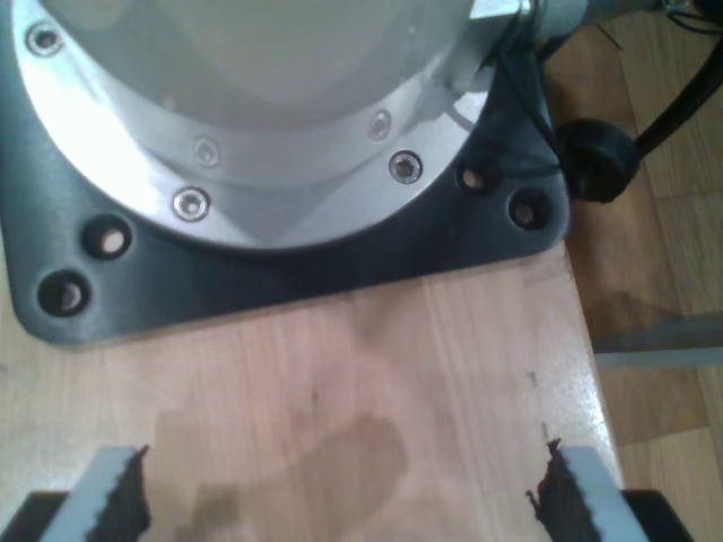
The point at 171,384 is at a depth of 17.8 cm.
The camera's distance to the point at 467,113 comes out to 16.8 cm.
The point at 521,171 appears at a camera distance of 19.3 cm.
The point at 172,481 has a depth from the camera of 17.5 cm.
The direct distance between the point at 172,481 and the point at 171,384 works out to 2.4 cm.
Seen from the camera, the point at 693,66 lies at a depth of 109.3 cm.
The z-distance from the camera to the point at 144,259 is 17.0 cm.
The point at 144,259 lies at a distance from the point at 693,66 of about 113.4 cm.
